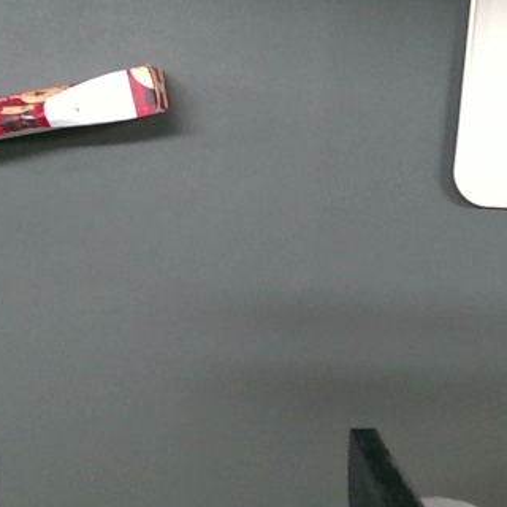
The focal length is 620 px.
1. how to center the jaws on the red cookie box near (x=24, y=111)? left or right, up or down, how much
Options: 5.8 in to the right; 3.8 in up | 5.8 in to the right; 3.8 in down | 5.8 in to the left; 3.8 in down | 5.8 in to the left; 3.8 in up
5.8 in to the left; 3.8 in up
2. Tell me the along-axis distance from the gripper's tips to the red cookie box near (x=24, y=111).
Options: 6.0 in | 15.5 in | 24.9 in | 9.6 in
15.5 in
